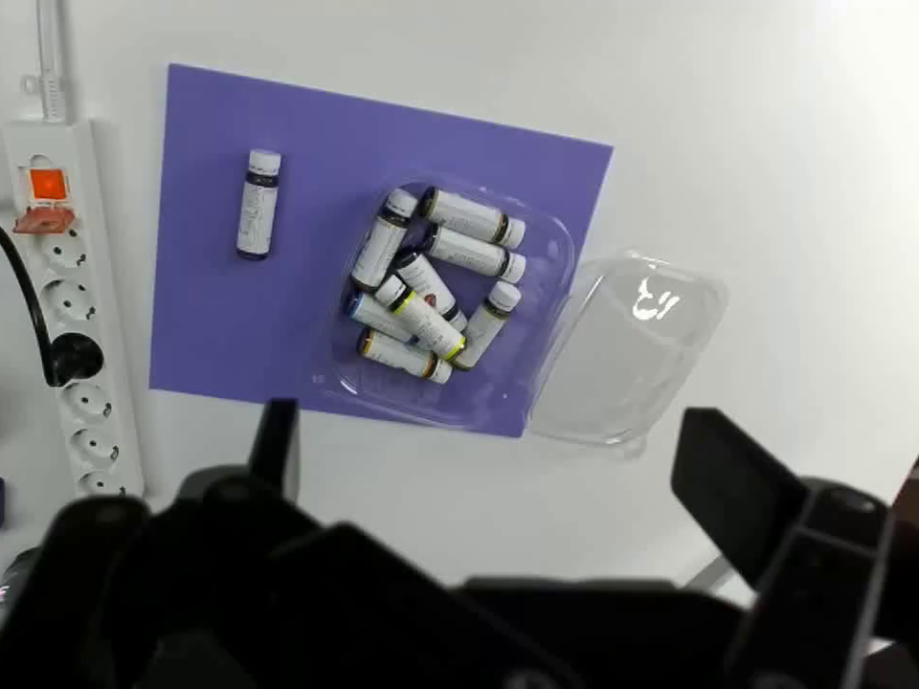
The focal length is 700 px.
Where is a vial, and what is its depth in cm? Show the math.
Pixel: (260, 194)
Opposite edges: (250, 259), (266, 150)
Apparent size = √((266 - 250)² + (259 - 150)²) = 110 px
True size ≈ 8.0 cm
Distance = focal length · true size / apparent size = 700 · 8.0 / 110 = 50.9 cm
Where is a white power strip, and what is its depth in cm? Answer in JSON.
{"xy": [64, 256], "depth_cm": 51.6}
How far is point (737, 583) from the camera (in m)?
0.717
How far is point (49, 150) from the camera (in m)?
0.469
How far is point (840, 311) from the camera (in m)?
0.595
